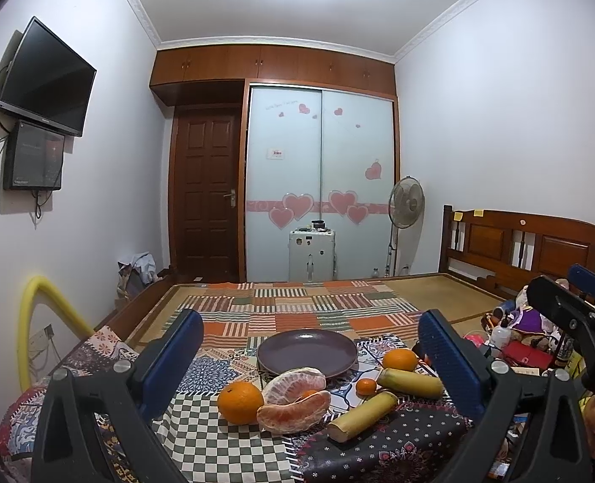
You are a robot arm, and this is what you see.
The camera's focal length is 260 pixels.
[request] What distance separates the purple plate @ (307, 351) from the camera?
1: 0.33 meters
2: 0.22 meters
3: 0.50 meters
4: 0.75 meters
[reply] 3
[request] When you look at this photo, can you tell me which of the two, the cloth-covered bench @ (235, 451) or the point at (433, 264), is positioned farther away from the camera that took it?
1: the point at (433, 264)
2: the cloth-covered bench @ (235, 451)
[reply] 1
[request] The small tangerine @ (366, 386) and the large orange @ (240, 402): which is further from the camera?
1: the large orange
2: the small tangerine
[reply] 2
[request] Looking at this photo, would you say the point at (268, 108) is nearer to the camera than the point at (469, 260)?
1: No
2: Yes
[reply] 1
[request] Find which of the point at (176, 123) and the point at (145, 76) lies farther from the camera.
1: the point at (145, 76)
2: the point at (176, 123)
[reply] 2
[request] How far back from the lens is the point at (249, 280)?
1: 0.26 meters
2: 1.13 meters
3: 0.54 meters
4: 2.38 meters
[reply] 4
